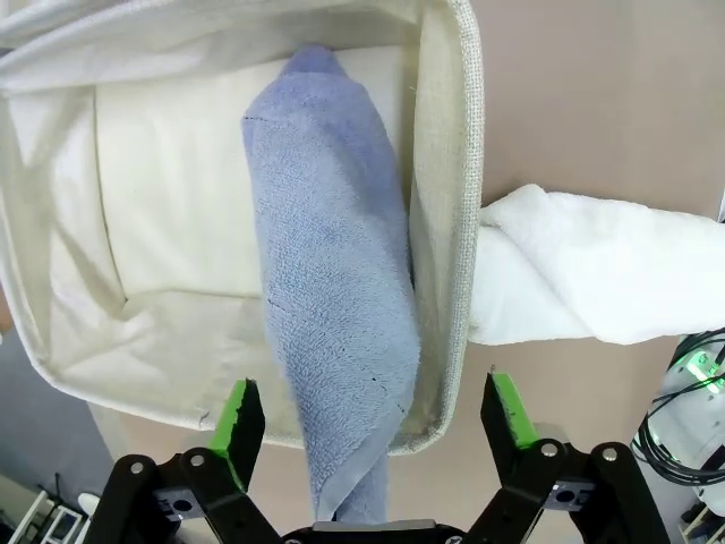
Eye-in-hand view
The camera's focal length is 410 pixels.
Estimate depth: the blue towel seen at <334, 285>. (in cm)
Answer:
16 cm
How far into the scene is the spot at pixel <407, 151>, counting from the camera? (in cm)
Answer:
26 cm
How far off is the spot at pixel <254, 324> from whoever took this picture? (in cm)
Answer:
29 cm
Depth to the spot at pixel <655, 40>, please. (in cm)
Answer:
22 cm
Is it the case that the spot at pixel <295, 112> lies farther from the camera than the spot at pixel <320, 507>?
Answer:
yes
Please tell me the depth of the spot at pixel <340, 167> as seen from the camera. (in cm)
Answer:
20 cm
